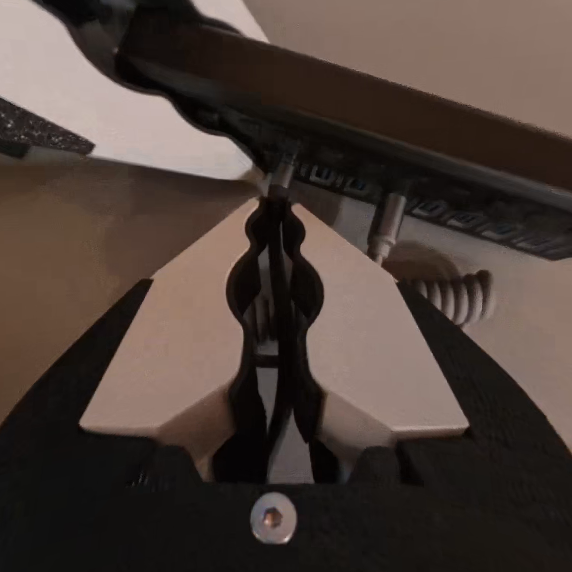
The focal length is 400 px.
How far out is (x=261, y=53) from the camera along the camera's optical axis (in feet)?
0.36

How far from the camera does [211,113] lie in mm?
121

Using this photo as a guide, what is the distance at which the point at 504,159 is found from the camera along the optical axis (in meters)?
0.11

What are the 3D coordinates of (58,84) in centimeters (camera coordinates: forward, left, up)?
(9.6, 5.9, 5.3)

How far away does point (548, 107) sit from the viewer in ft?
0.56

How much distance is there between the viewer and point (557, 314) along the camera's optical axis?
16.5cm

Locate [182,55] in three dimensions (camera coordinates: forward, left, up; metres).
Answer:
(0.109, 0.030, 0.068)

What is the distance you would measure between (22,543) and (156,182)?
5.04 inches

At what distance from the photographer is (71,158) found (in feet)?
0.51

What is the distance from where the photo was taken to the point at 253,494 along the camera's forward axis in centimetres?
5.6

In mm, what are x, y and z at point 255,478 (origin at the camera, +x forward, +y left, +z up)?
(151, 11, -66)

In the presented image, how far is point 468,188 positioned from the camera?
0.389 ft

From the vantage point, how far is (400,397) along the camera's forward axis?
72 millimetres
